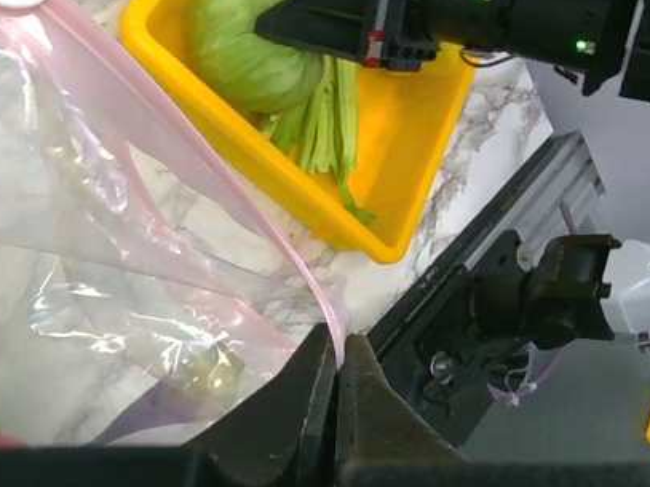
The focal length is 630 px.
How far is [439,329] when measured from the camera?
56.1 cm

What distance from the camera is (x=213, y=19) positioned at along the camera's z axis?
383 millimetres

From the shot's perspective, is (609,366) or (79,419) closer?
(79,419)

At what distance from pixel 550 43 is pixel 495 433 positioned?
0.409 m

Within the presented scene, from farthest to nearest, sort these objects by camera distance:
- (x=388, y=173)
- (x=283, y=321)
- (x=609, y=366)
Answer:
1. (x=609, y=366)
2. (x=388, y=173)
3. (x=283, y=321)

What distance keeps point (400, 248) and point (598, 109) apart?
0.432 metres

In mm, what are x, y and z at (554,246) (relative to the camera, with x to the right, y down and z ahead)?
(202, 3, 538)

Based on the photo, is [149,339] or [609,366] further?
[609,366]

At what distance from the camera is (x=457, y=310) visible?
22.84 inches

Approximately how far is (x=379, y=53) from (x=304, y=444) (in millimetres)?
307

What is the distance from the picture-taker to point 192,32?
40.1 centimetres

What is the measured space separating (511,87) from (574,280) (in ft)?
0.963

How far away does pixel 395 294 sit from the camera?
1.785ft

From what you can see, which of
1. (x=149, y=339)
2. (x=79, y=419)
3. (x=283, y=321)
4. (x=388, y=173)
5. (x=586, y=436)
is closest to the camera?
(x=79, y=419)

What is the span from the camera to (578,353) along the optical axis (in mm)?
720

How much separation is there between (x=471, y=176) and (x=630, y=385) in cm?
38.8

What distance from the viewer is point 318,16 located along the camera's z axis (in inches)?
15.12

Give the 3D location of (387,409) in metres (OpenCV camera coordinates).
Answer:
(0.009, 0.025, 0.093)

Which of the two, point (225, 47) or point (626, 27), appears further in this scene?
point (225, 47)

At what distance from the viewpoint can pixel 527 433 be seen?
0.636 m

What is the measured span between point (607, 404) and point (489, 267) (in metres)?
0.286

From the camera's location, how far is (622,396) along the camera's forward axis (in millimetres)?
773

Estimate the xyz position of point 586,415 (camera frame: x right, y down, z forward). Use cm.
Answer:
(31.1, 20.5, 71.4)
